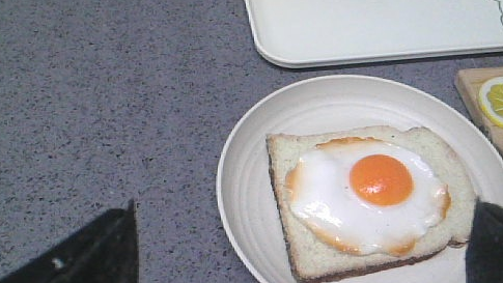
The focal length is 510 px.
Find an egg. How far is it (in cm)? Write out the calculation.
Position in the image: (367, 195)
Endpoints: (316, 145), (414, 243)
Apparent size = sqrt((414 - 316)^2 + (243 - 145)^2) = 139 px
True size ≈ 9.0 cm
Depth = focal length * true size / apparent size = 510 * 9.0 / 139 = 33.0 cm
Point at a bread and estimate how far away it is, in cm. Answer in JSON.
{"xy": [316, 262], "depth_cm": 30.0}
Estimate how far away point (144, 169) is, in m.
0.351
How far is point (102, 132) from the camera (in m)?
0.368
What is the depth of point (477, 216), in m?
0.102
